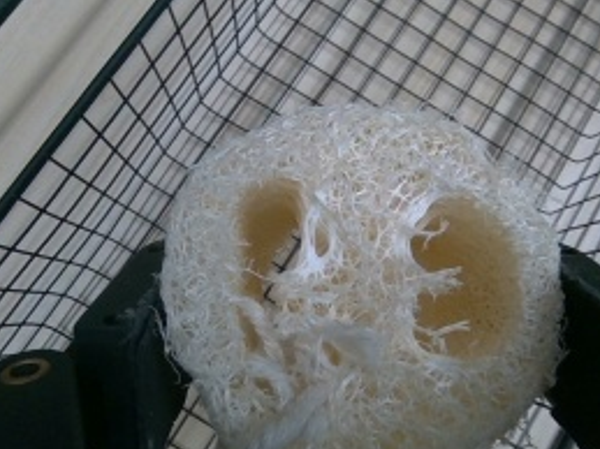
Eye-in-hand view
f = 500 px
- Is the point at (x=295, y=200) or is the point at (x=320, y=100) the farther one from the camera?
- the point at (x=320, y=100)
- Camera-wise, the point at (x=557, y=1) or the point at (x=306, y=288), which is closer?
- the point at (x=306, y=288)
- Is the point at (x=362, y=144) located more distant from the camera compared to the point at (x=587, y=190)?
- no
